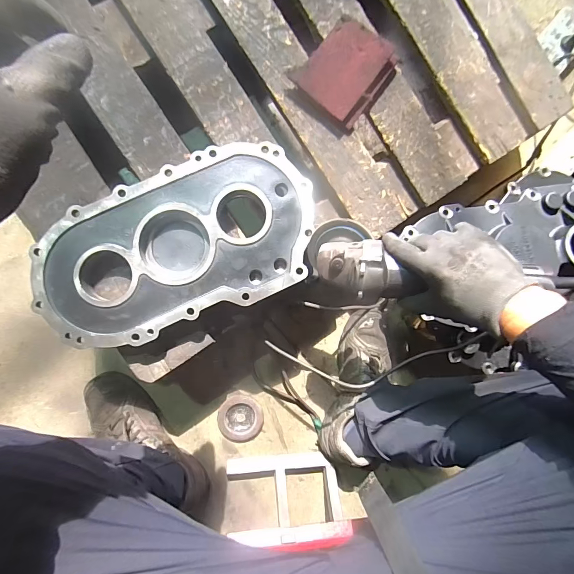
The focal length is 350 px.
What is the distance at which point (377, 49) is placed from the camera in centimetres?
55.7

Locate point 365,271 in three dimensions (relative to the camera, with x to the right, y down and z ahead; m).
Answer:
(0.094, -0.019, 0.413)

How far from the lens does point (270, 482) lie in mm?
682

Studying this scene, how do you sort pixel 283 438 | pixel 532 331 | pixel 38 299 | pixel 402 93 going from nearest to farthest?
pixel 532 331, pixel 38 299, pixel 402 93, pixel 283 438

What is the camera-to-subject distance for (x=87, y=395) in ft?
1.996

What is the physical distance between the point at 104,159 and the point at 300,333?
0.499 m

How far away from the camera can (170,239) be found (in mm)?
528

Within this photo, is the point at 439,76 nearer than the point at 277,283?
No

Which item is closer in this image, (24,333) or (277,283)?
(277,283)

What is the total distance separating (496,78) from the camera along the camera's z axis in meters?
0.606

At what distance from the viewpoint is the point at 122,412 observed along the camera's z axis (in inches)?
23.74

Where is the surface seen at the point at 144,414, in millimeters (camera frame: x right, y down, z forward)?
(-255, 229, 622)

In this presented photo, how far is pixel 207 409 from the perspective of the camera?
680 millimetres

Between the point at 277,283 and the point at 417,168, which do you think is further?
the point at 417,168

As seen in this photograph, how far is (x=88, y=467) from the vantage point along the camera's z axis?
0.321m

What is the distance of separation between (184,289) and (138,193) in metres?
0.152

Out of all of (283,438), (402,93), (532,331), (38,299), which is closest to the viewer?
(532,331)

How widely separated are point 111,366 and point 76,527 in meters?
0.449

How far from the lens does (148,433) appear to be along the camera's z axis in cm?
59.5

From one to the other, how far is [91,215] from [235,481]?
548 millimetres

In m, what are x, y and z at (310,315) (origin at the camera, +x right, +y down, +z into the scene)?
(0.049, 0.058, 0.708)

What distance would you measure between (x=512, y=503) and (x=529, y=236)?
1.359ft

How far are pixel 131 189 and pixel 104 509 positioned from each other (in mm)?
392
